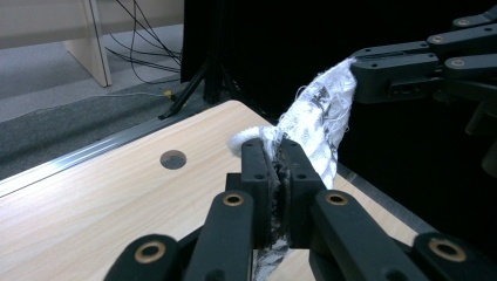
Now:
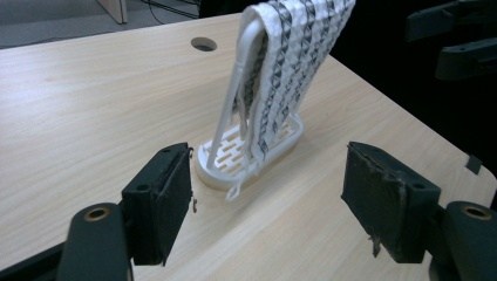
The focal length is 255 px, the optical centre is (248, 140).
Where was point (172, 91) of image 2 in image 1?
[140, 232]
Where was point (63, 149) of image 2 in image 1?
out of view
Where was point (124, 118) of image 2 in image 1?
out of view
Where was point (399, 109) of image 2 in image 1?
[369, 203]
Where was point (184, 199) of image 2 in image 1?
on the gripper
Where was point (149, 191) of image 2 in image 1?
on the gripper
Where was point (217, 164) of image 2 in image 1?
out of view
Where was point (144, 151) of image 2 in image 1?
out of view
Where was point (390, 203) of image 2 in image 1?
on the gripper
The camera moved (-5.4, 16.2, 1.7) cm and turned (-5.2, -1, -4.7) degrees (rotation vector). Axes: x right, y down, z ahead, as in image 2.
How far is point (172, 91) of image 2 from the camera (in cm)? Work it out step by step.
Match in image 1: (140, 232)
Lens distortion: small
With the camera's turn undone = (140, 232) rotated by (5.2, 1, 4.7) degrees = (142, 198)
Shift in y = 198 − 91 = 107 px
Pixels from centre = 198 − 140 = 58 px
Depth = (focal length × move down − pixels from centre × move ahead) / shift = (255 × 16.2 − 58 × 1.7) / 107 = (4131 − 98.6) / 107 = 4032.4 / 107 = 37.7 cm
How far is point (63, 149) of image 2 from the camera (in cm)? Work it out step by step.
Match in image 1: out of view, so can't triangulate
Depth by eye ≈ 27.8 cm
